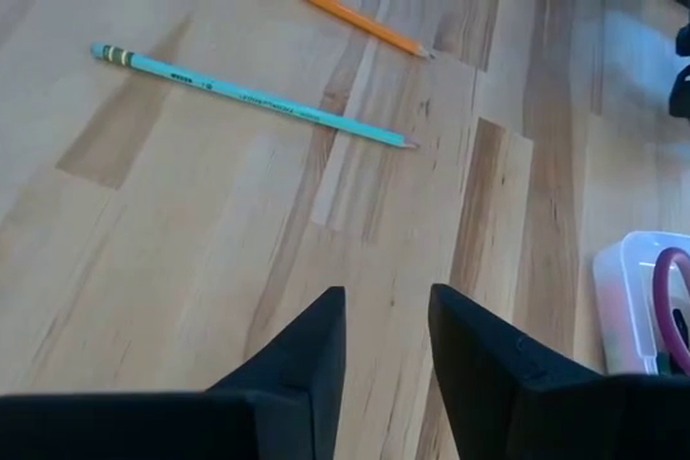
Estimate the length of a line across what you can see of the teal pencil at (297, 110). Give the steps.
Real span ≈ 18.5 cm
Opposite edges: (93, 48), (414, 146)
Apparent span = sqrt((414 - 93)^2 + (146 - 48)^2) = 336 px
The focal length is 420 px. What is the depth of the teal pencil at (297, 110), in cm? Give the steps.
Depth = focal length * real span / apparent span = 420 * 18.5 / 336 = 23.1 cm
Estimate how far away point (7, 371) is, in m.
0.169
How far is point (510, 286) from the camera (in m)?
0.246
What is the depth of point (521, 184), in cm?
27.1
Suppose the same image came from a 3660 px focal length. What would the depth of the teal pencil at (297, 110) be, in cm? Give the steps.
Depth = focal length * real span / apparent span = 3660 * 18.5 / 336 = 201.5 cm
